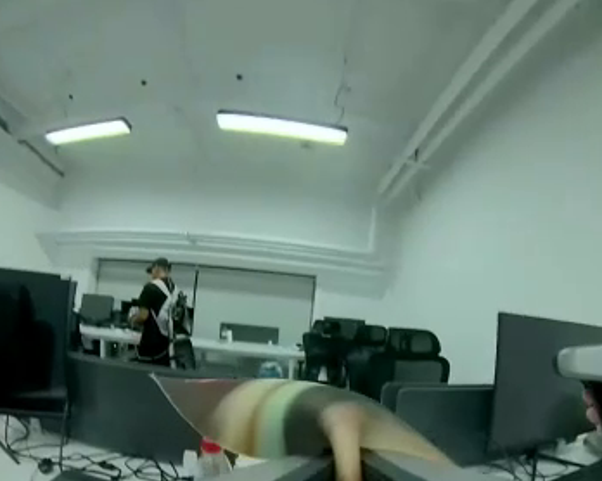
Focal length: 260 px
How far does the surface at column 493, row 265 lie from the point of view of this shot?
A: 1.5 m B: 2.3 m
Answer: A
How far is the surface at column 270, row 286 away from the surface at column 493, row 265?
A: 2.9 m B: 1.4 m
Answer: A
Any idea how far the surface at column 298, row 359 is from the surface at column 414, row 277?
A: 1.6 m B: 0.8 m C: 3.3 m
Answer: A
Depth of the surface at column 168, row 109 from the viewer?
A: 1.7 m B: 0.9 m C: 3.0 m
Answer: C
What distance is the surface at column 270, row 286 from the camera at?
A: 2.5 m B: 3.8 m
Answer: B
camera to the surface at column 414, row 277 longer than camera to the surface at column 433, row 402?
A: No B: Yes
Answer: B
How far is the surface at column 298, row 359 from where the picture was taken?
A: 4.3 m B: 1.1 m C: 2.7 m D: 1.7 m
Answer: C
